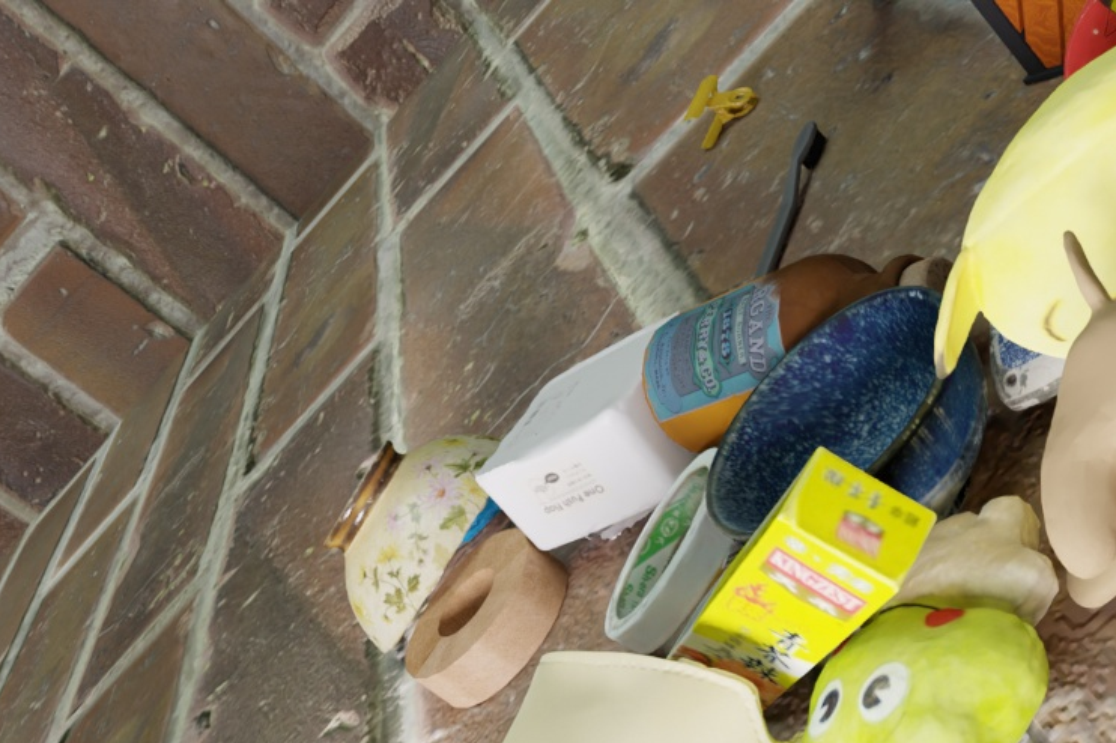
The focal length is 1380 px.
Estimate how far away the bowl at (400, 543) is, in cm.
79.6
